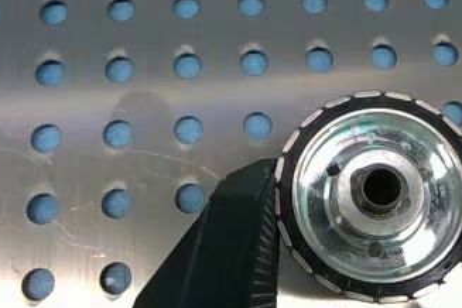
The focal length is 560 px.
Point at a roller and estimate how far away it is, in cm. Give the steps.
Location: (380, 192)
Endpoints: (379, 92), (379, 301)
Span in pixels = 301 - 92 = 209 px
Physical span ≈ 3.5 cm
Distance from the camera = focal length × physical span / span in pixels = 560 × 3.5 / 209 = 9.4 cm
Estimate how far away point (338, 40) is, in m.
0.152
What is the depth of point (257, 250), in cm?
7.2
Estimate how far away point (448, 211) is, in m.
0.091
